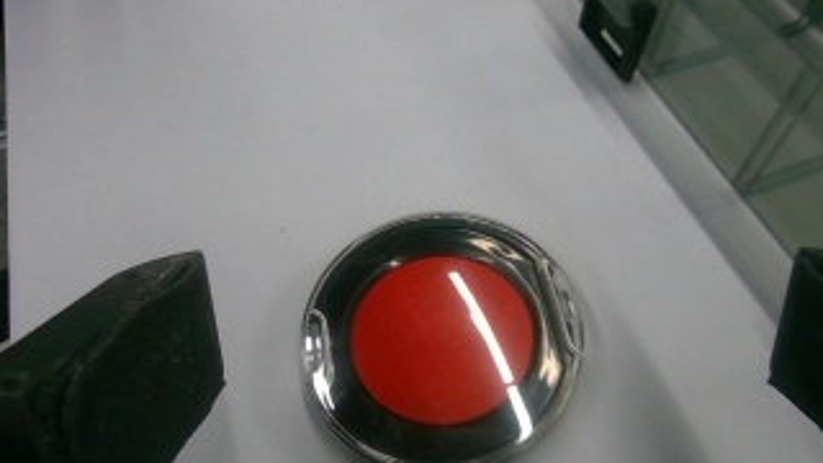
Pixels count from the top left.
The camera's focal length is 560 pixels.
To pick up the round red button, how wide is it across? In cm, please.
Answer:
4.0 cm, roughly.
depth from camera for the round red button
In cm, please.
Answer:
The round red button sits about 12.3 cm away.
